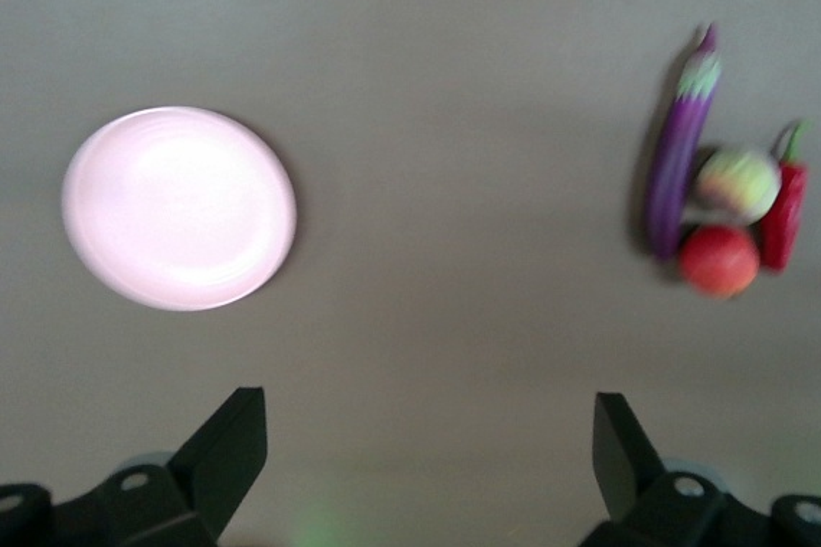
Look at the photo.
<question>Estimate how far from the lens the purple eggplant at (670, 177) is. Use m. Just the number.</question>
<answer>0.579</answer>
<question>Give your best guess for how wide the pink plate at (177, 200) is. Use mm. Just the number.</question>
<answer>204</answer>
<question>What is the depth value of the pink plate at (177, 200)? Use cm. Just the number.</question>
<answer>53.6</answer>
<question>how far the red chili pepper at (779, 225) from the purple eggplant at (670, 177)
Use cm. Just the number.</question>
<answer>15.3</answer>
